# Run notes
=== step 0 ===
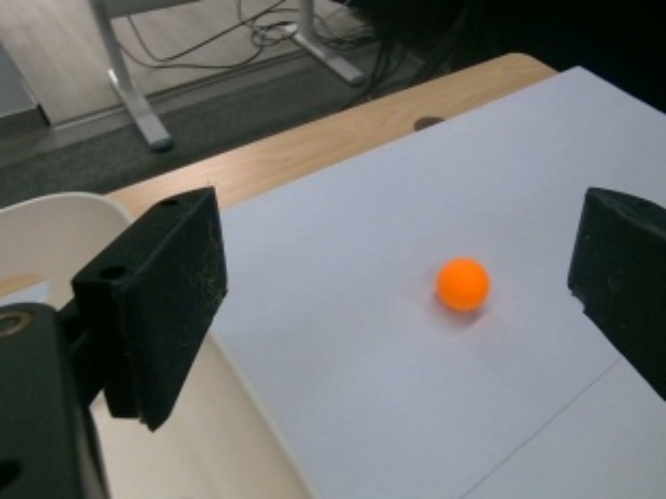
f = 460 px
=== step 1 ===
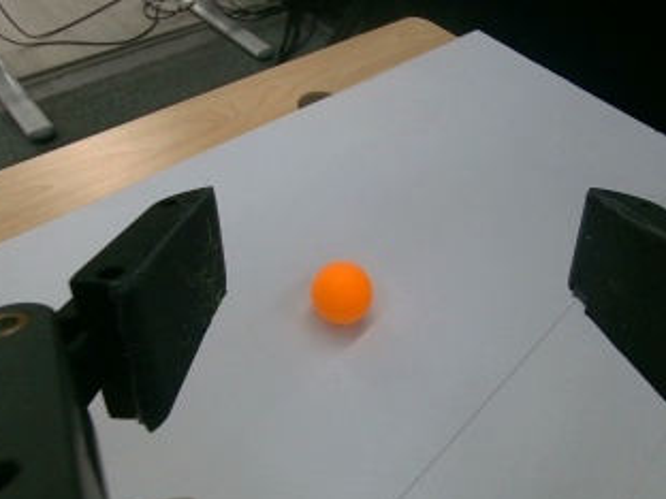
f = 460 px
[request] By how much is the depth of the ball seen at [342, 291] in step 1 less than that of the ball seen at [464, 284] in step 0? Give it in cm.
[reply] 5.5
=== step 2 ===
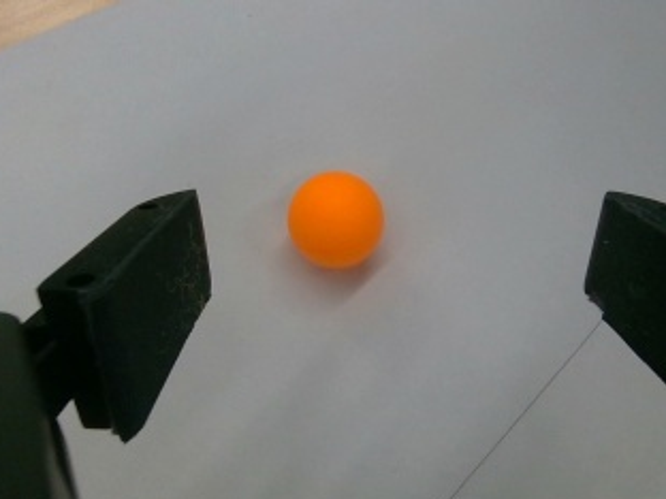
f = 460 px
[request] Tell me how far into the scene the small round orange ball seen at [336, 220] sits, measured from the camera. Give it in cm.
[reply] 17.9
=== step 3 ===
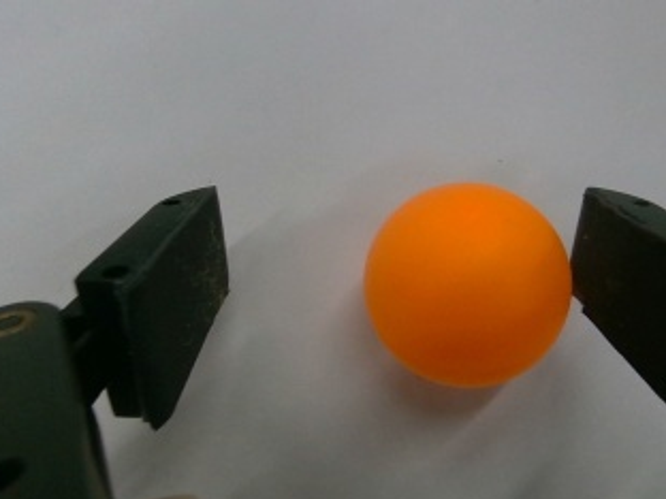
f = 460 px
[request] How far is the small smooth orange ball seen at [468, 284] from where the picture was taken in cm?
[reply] 7.7
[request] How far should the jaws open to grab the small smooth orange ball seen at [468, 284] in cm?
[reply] 3.8
